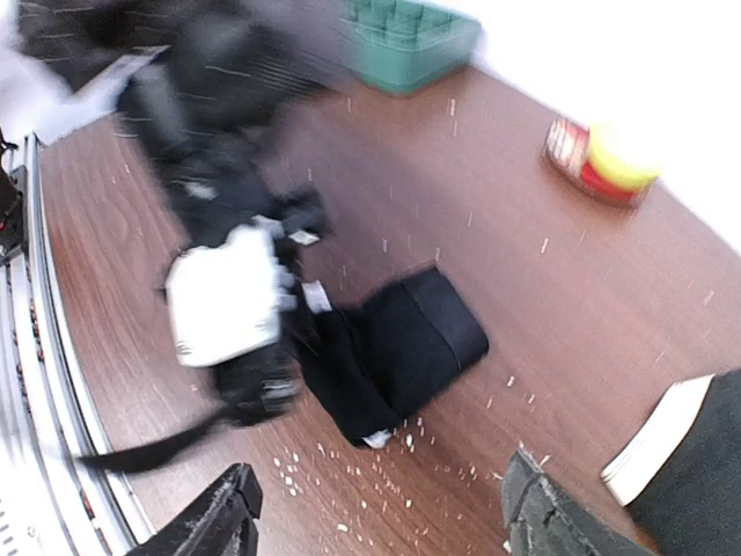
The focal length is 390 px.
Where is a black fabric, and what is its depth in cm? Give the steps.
Location: (389, 352)
Edges: (318, 398), (459, 298)
Apparent size = sqrt((459 - 318)^2 + (398 - 298)^2) = 173 px
True size: about 12.6 cm
Distance from the camera = focal length * true size / apparent size = 390 * 12.6 / 173 = 28.4 cm
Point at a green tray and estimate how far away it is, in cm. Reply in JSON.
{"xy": [410, 43], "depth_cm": 44.4}
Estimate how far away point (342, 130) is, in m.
0.454
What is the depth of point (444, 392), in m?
0.276
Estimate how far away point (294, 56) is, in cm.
11.5
